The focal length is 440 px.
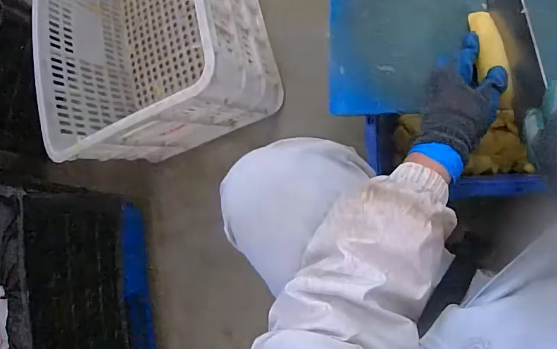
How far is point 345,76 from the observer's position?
0.54 m

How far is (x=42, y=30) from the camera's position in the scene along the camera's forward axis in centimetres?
72.4

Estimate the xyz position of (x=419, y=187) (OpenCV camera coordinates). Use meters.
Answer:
(0.120, 0.012, 0.358)

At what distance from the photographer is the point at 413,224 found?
1.159 ft

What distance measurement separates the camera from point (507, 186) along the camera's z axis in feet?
1.66

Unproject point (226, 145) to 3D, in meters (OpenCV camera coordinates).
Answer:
(-0.107, -0.055, 0.896)

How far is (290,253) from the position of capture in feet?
1.43

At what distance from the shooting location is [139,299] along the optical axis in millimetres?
928

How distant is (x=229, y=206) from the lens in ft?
1.50

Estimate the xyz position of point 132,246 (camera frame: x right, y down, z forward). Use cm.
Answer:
(-33.4, 16.7, 92.4)

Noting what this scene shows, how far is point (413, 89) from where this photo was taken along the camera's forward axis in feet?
1.67

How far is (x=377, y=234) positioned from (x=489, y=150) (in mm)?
350

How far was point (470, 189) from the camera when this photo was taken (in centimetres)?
52.5
